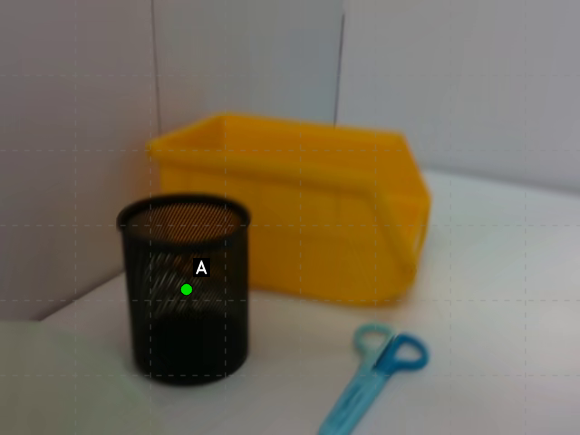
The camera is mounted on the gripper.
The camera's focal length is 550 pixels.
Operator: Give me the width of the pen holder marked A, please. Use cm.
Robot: Around 7.5 centimetres.
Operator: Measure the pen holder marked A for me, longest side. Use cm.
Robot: Around 12.7 centimetres.
